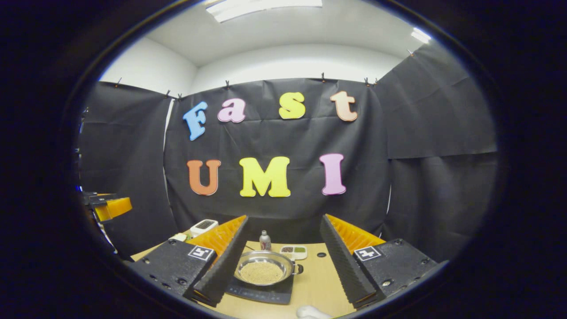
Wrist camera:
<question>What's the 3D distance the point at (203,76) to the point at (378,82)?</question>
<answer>About 188.5 cm.</answer>
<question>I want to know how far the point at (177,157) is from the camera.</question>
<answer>Approximately 101.4 cm.</answer>
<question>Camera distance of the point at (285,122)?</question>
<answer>100.2 cm from the camera.</answer>
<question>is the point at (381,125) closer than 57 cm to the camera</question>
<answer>No.</answer>
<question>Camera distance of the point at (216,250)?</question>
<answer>Roughly 7.1 cm.</answer>
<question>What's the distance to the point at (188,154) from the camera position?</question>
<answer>It's about 101.2 cm away.</answer>
